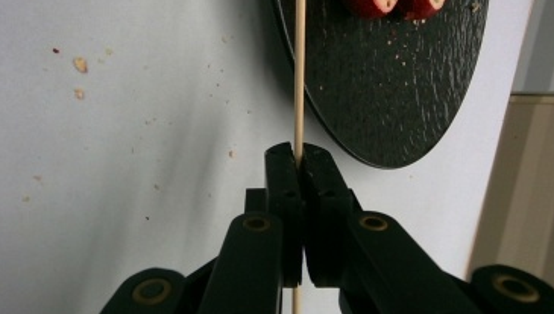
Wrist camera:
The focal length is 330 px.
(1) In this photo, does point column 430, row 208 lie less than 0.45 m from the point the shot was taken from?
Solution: Yes
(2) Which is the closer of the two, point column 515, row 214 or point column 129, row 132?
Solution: point column 129, row 132
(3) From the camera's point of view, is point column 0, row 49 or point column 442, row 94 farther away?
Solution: point column 442, row 94
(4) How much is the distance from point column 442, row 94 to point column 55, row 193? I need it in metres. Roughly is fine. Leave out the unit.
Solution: 0.22
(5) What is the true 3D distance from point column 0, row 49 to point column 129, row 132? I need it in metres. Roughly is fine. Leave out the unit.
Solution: 0.04
